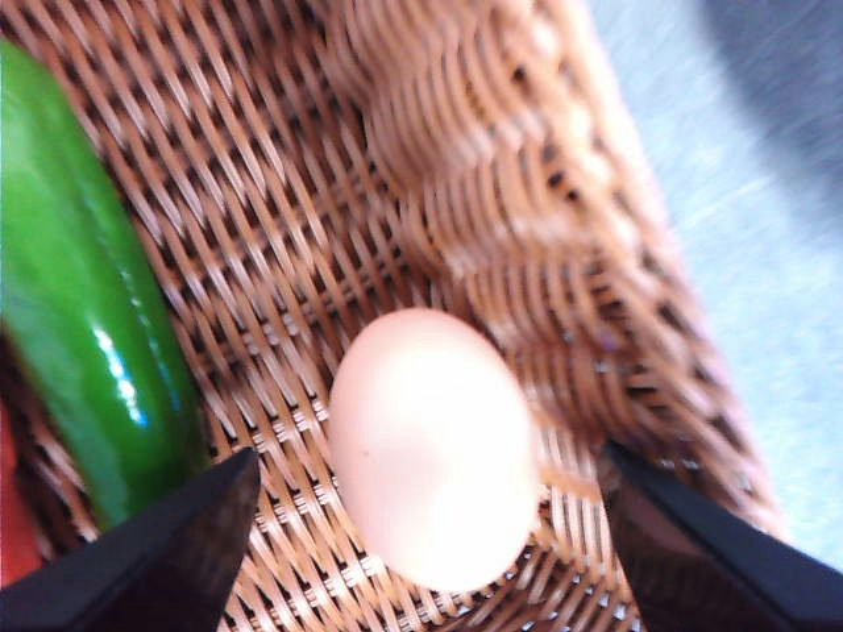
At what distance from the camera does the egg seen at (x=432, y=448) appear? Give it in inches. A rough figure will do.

5 inches

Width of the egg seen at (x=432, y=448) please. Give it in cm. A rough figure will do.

5 centimetres

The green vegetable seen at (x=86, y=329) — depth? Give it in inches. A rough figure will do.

4 inches

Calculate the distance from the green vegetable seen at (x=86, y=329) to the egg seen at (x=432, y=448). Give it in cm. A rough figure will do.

7 centimetres

